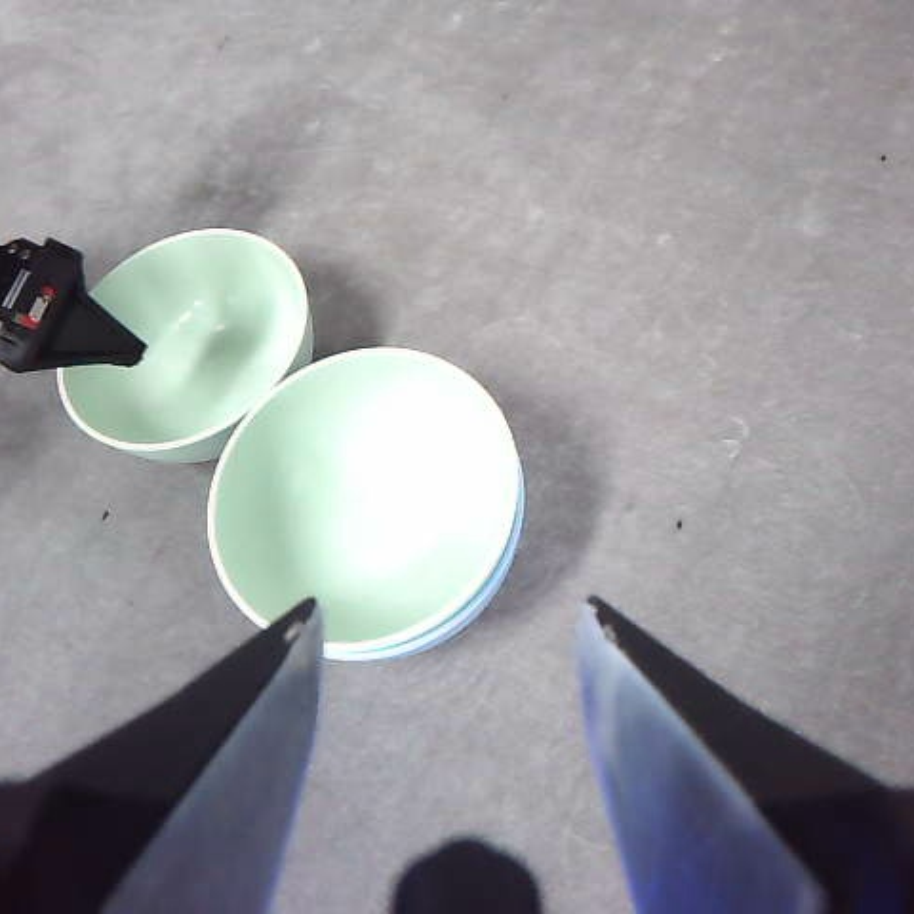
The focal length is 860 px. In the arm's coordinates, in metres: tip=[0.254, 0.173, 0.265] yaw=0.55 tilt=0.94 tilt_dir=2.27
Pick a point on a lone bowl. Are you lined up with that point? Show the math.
Lone bowl: pixel (200, 343)
Spot straight below the gripper: (561, 843)
Offset right in the picture ≈ -0.195 m
Offset up in the picture ≈ 0.269 m
Picture right, in the arm's axes = (cos(yaw), sin(yaw)) = (cos(0.55), sin(0.55)) = (0.853, 0.523)
Picture up, in the arm's axes = (-sin(yaw), cos(yaw)) = (-0.523, 0.853)
Move = offset right × picture right + offset up × picture up = -0.195 × (0.853, 0.523) + 0.269 × (-0.523, 0.853) = (-0.307, 0.127) m
Target = tip + move = (0.254, 0.173) + (-0.307, 0.127) = (-0.053, 0.300) m
Distance to move = √((-0.307)² + 0.127²) = 0.332 m
Lined up (within 0.02 m)? 0.332 ≥ 0.02, so no
